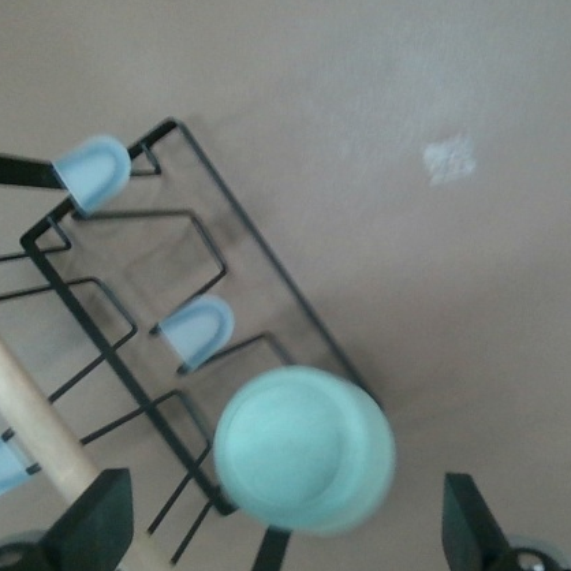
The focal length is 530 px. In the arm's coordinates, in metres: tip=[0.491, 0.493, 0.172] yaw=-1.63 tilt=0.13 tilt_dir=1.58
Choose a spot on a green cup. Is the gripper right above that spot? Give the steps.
Green cup: at (303, 448)
Spot straight below the gripper: (308, 440)
Offset right in the picture ~ -0.002 m
Offset up in the picture ~ -0.002 m
Picture right, in the arm's axes = (cos(yaw), sin(yaw)) = (cos(-1.63), sin(-1.63)) = (-0.059, -0.998)
Picture up, in the arm's axes = (-sin(yaw), cos(yaw)) = (0.998, -0.059)
Move = offset right * picture right + offset up * picture up = -0.002 * (-0.059, -0.998) + (-0.002) * (0.998, -0.059) = (-0.002, 0.002) m
Goal = tip + move = (0.491, 0.493) + (-0.002, 0.002) = (0.489, 0.495) m
Distance to move = sqrt((-0.002)**2 + 0.002**2) = 0.003 m
Lined up (within 0.02 m)? 0.003 < 0.02, so yes
